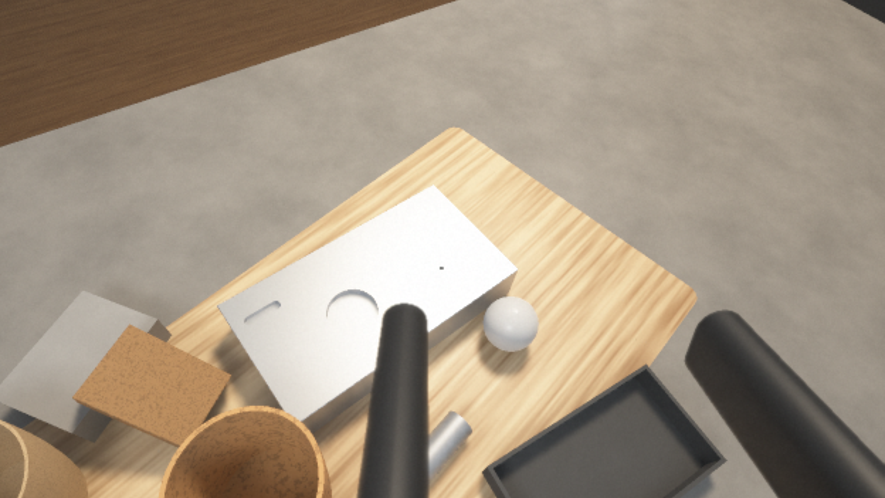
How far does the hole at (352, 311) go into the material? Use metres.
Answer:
0.006
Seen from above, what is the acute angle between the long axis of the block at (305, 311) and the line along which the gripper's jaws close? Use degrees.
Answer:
39
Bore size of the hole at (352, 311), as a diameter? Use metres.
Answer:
0.037
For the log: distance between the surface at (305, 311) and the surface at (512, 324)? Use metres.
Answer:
0.148
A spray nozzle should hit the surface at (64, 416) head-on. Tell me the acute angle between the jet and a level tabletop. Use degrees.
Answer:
90
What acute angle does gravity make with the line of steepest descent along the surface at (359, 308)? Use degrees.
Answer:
90
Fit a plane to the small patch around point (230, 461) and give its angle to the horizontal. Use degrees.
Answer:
86
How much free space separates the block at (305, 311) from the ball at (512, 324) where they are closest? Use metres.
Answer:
0.006
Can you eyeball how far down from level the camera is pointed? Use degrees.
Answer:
55
